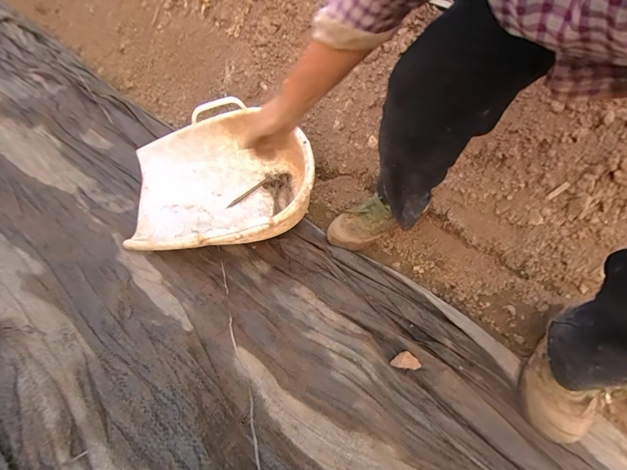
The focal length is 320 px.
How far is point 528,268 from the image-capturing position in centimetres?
70.6

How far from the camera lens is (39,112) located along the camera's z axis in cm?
97.5

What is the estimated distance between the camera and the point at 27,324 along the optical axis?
1.139ft

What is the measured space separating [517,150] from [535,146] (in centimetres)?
3.7

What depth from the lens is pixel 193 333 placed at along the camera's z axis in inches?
18.21

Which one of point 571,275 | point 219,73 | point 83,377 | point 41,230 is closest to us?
point 83,377

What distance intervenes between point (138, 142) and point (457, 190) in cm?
90.3

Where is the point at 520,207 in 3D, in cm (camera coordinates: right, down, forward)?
(45.2, -6.0, 70.7)

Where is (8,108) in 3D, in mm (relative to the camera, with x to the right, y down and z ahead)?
(-965, -399, 951)

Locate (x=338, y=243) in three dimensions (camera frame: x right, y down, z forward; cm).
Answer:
(5.7, 1.9, 72.8)

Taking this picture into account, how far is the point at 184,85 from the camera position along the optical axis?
3.542 ft

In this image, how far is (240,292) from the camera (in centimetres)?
61.5

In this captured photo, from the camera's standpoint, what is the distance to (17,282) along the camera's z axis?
0.39 meters

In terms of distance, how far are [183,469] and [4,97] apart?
1.36 meters

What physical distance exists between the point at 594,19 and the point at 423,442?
1.674ft

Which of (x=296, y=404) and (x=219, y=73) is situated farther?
(x=219, y=73)

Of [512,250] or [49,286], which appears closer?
[49,286]

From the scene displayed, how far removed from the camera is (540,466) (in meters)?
0.49

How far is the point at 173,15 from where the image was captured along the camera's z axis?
1.15 meters

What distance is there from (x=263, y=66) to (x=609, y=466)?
3.783 feet

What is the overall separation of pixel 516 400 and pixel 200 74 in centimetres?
121.6

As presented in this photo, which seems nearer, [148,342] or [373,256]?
[148,342]

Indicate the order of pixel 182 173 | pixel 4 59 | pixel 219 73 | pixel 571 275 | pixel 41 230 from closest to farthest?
pixel 41 230 → pixel 571 275 → pixel 182 173 → pixel 219 73 → pixel 4 59
